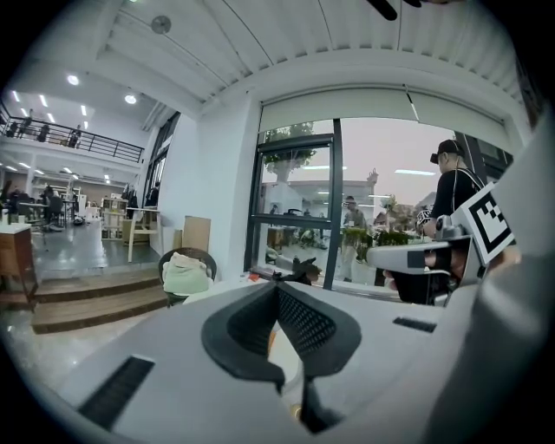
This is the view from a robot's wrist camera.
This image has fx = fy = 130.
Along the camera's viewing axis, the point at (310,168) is 1.24 meters out.
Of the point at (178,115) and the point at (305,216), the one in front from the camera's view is the point at (305,216).
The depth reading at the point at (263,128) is 1.40 meters.
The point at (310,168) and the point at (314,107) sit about 0.71 meters from each other.
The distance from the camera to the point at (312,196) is 1.22 meters.
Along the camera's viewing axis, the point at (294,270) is 1.50 meters out.
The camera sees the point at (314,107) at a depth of 1.12 meters.
